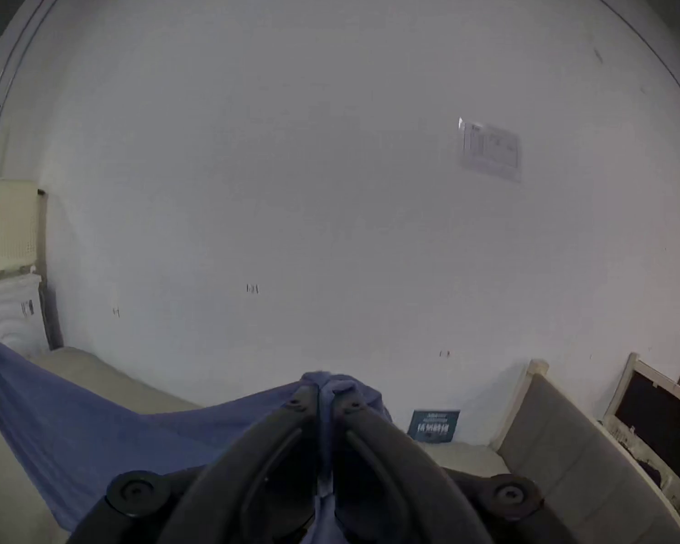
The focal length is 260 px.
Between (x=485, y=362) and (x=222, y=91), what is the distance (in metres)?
1.249

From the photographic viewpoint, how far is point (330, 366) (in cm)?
75.9

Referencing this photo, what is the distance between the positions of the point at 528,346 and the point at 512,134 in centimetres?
70.1

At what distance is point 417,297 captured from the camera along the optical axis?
0.727 meters

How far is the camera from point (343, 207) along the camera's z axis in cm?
70.7

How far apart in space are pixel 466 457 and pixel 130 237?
4.680 ft

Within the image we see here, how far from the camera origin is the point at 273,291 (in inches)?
29.23

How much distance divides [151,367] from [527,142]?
158.7 centimetres

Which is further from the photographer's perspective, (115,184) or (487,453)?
(115,184)

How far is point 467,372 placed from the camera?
74.4 cm

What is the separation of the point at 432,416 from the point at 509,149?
91.6 cm

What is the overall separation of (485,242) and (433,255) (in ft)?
0.561

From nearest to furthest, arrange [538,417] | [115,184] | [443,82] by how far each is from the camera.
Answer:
[538,417] → [443,82] → [115,184]

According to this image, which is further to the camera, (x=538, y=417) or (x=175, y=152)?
(x=175, y=152)

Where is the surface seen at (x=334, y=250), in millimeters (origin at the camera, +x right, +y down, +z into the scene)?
(-16, -61, 722)

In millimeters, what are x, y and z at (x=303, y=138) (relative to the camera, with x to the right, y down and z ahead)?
(-105, -390, 688)

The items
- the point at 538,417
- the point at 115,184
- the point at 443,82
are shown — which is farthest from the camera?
the point at 115,184

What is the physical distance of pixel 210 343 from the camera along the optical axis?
0.767 meters

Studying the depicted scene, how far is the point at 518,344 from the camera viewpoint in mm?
712

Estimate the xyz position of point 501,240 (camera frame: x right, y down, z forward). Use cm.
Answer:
(49.1, -9.8, 68.9)

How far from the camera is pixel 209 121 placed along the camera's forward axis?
2.253 feet

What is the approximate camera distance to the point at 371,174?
0.693m

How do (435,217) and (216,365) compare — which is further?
(216,365)
